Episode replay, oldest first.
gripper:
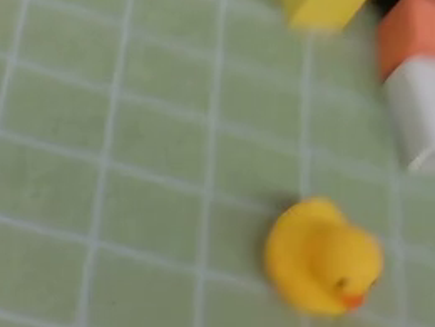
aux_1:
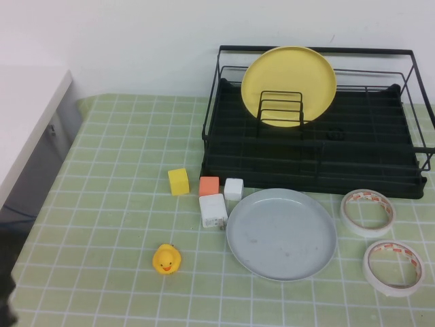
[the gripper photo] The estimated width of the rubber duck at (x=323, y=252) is 2.1 inches.
